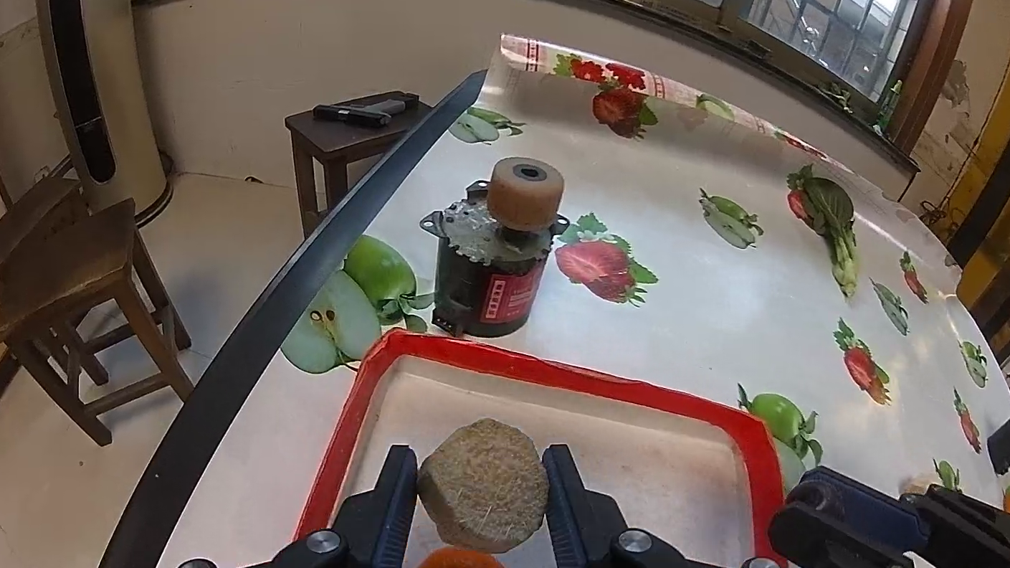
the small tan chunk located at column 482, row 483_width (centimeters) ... 3.0
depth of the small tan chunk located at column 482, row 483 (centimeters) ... 10.2
